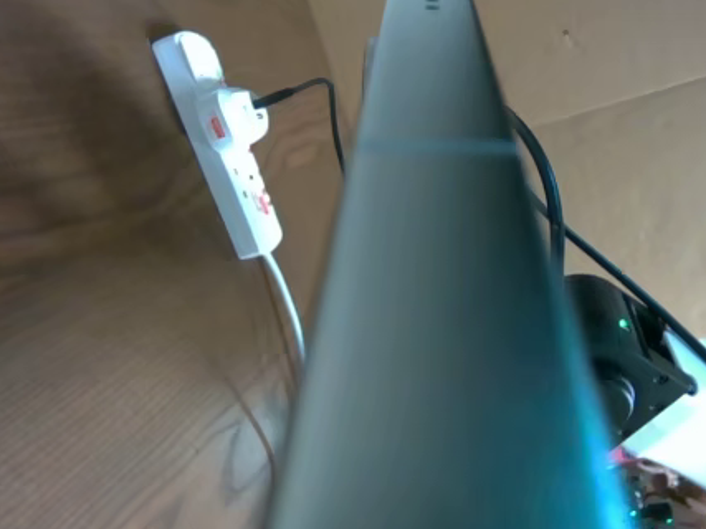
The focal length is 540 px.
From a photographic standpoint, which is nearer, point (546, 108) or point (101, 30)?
point (101, 30)

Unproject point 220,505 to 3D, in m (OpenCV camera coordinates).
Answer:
(-0.099, 0.184, 0.427)

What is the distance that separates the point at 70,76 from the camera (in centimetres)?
38.9

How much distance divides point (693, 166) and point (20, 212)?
0.812 m

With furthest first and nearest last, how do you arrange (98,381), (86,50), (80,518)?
(86,50), (98,381), (80,518)

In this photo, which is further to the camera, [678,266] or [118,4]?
[678,266]

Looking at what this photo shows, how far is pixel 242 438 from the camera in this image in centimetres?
46.9

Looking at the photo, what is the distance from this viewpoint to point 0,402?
299 mm

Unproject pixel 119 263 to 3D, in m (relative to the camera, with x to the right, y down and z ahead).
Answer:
(-0.160, -0.001, 0.392)

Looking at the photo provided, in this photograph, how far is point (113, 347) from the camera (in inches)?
14.63

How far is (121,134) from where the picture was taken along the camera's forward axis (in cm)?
42.2

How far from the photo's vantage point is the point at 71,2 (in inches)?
16.01

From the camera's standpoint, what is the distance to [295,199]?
0.663 meters

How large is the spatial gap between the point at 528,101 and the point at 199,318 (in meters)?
0.596

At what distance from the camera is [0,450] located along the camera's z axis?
294 millimetres

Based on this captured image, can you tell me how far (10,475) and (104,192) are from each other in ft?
0.610

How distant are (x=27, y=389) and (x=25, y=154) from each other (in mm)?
140

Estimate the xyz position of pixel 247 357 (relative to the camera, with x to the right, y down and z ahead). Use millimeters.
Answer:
(-93, 84, 499)

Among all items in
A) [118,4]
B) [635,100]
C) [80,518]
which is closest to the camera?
[80,518]

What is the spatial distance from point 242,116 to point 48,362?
249 millimetres

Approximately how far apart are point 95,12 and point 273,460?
396mm

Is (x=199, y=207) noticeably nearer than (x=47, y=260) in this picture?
No

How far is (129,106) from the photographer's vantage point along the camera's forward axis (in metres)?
0.436
